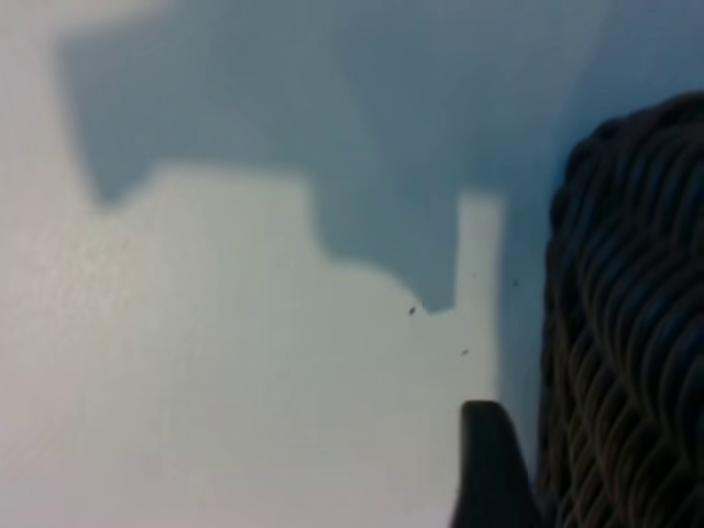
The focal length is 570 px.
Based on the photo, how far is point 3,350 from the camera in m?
0.130

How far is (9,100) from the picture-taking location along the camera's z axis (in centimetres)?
11.1

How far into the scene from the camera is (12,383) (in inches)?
5.29

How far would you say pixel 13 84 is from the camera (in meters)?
0.110

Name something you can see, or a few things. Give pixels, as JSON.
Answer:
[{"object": "basket wall", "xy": [627, 329]}]

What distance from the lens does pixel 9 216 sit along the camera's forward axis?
0.393ft
